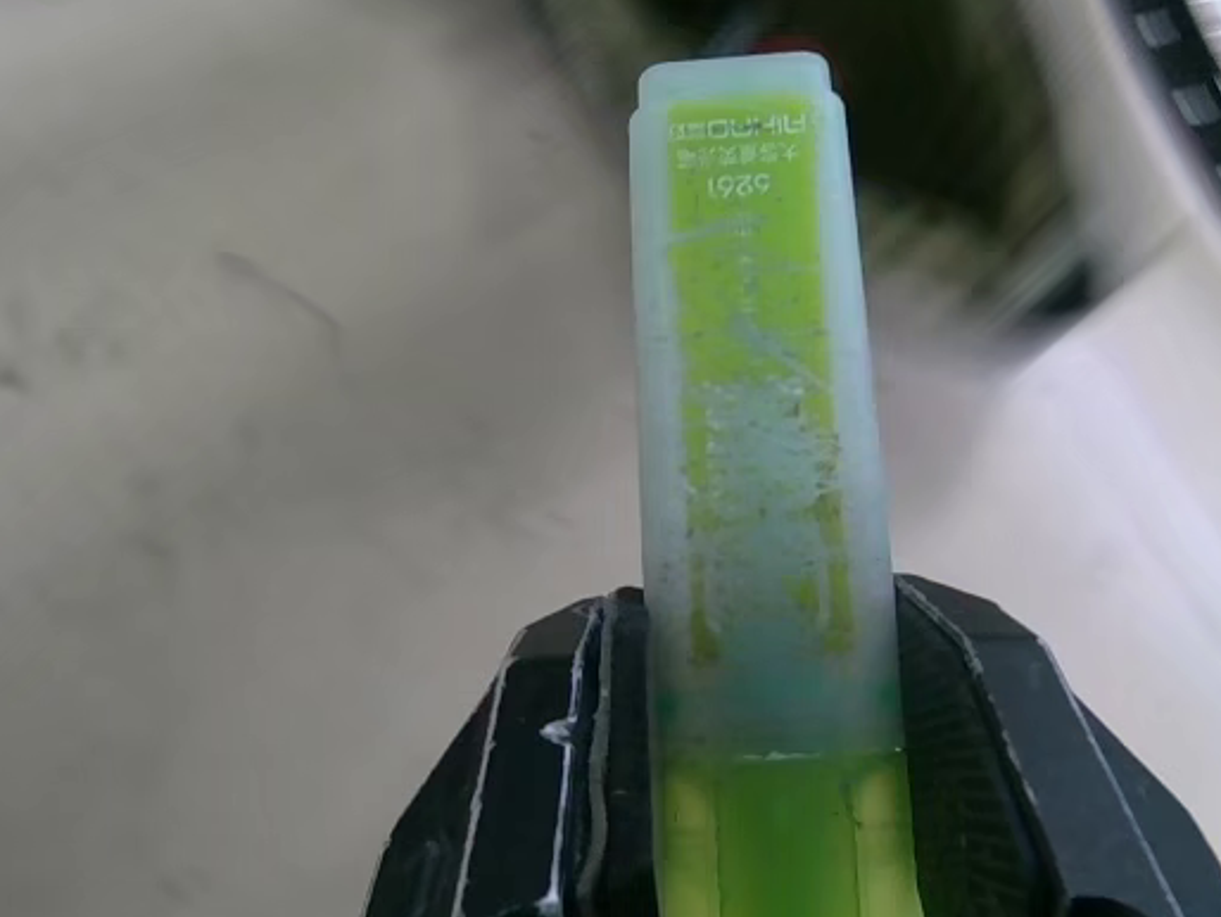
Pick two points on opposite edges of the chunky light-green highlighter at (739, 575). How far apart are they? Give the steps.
Actual size ≈ 2.3 cm
Edges: (644, 581), (889, 568)
Apparent size = √((889 − 644)² + (581 − 568)²) = 245 px
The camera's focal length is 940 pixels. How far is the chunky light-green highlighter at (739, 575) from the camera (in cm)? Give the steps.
Distance from the camera = focal length × actual size ÷ apparent size = 940 × 2.3 ÷ 245 = 8.8 cm
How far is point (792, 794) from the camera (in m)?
0.08
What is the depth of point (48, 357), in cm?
14.0
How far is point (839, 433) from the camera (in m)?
0.09
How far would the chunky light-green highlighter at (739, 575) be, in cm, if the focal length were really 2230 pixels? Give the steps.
Distance from the camera = focal length × actual size ÷ apparent size = 2230 × 2.3 ÷ 245 = 20.9 cm
